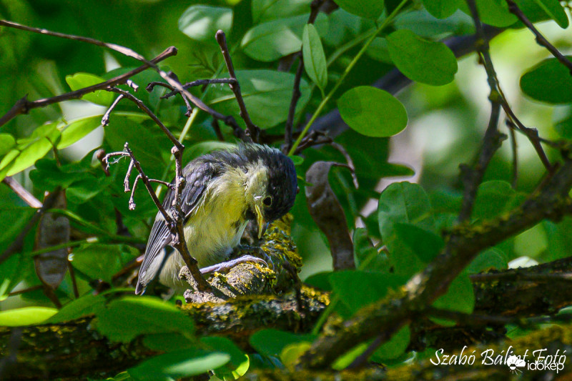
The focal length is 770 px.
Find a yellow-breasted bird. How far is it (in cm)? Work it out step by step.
Location: (221, 208)
Endpoints: (135, 291), (282, 154)
Apparent size = √((282 - 135)² + (291 - 154)²) = 201 px
Real size ≈ 9.6 cm
Distance = focal length · real size / apparent size = 770 · 9.6 / 201 = 36.8 cm
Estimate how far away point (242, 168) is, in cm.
38.7
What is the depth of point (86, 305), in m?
0.24
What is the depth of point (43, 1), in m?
0.38
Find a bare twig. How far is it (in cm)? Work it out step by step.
Location: (236, 87)
Endpoints: (219, 30), (254, 141)
Apparent size = √((254 - 219)² + (141 - 30)²) = 116 px
Real size ≈ 4.4 cm
Distance = focal length · real size / apparent size = 770 · 4.4 / 116 = 29.2 cm
